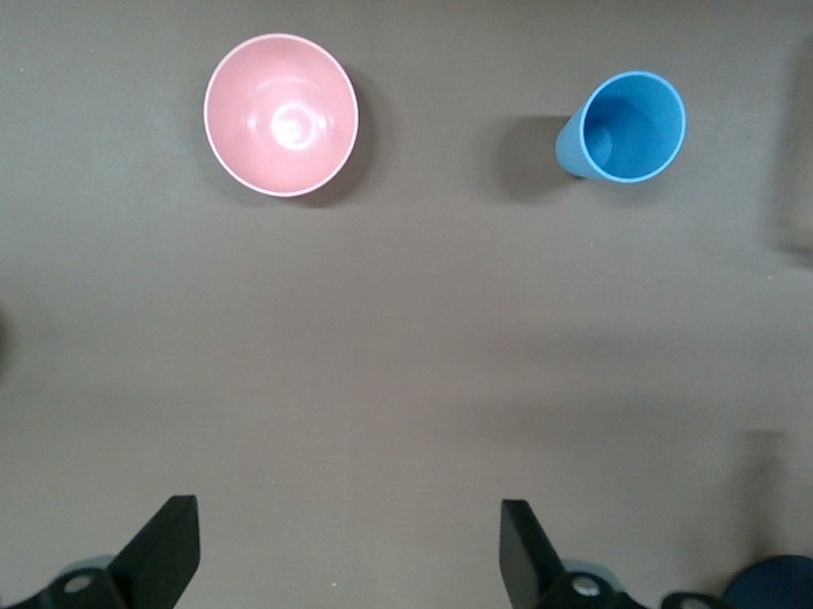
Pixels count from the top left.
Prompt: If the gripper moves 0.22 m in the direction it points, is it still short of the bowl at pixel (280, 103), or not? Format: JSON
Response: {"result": true}

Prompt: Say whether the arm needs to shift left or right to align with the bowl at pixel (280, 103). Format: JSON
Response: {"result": "left"}

